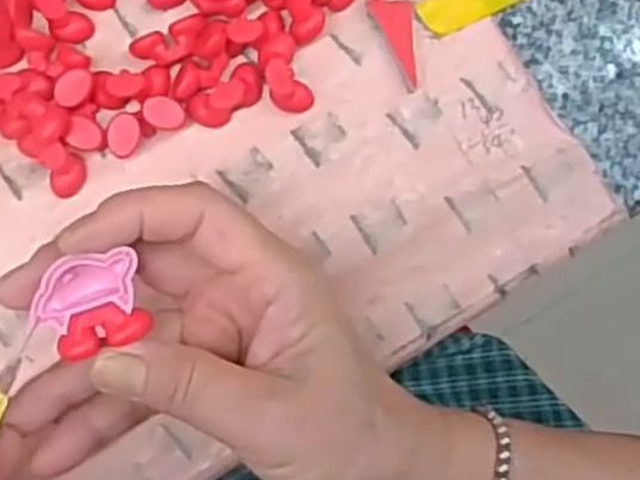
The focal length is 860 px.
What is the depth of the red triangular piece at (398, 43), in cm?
35.1
